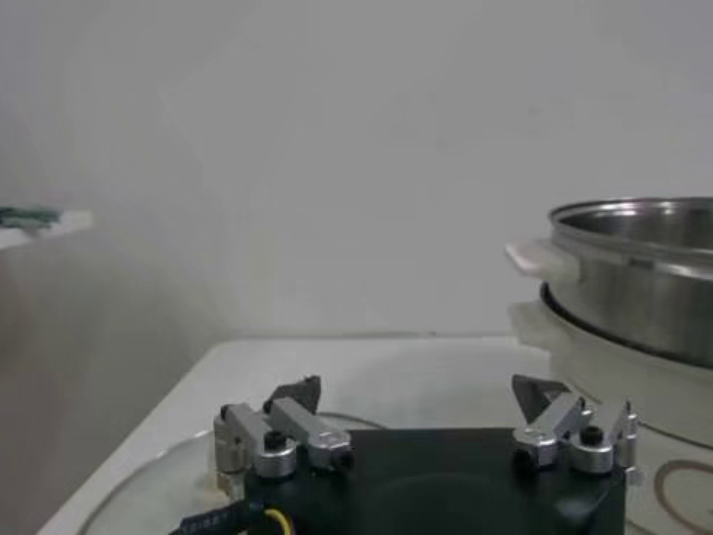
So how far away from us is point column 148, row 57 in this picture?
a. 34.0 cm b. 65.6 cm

b. 65.6 cm

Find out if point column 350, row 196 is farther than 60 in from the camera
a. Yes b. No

b. No

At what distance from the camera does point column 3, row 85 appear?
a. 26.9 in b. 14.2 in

a. 26.9 in

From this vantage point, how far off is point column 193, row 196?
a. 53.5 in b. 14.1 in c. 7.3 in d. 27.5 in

d. 27.5 in

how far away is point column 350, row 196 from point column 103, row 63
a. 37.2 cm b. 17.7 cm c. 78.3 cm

a. 37.2 cm

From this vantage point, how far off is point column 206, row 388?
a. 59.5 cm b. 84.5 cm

a. 59.5 cm

